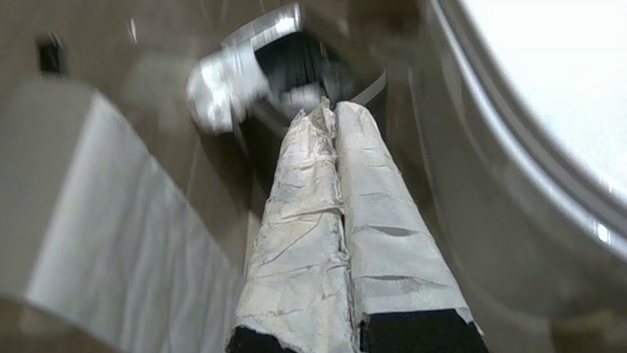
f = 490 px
Seen from the camera, which is farther off, the spot at (625, 205) or the spot at (97, 326)?

the spot at (625, 205)

If I drew a straight line from the spot at (560, 252) to the spot at (97, 326), how long would it be?

roughly 38.3 centimetres

ok so the spot at (45, 110) and the spot at (487, 4), which one is further away from the camera in this shot

the spot at (487, 4)

Compute the depth of the spot at (112, 222) in camera coordinates.

roughly 23.7 centimetres

